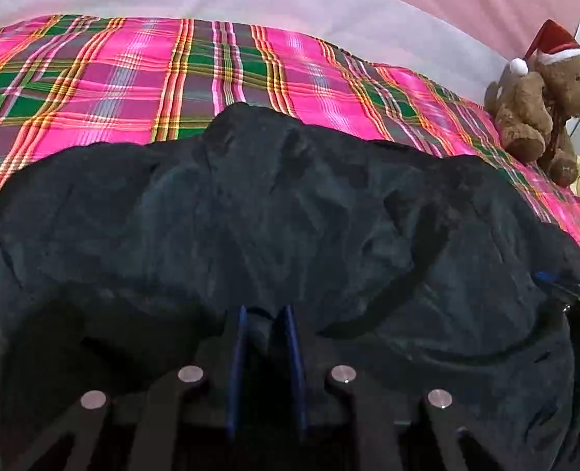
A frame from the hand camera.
Report the depth value at point [29, 316]. Reply in plain English.

The depth is 9.2 centimetres.

Give me the depth of point [452, 137]. Reply in plain English.

I'd estimate 51.2 centimetres.

Tell me the distance from the viewpoint to point [120, 271]. Reply in plain English.

About 11.2 centimetres from the camera.

Which is nearer to us in this shot, point [55, 140] or point [74, 53]? Reply in plain English.

That's point [55, 140].

Camera-to-point [70, 261] range? Reply in plain English.

Approximately 10.8 centimetres.

What depth would a depth sensor at the camera report for point [24, 391]? Reply in plain English.

Estimated at 7.5 centimetres.

Estimate how far point [24, 391] lies from point [55, 140] in the physical scene. Reply in plain English.

Roughly 22.3 centimetres in a straight line.

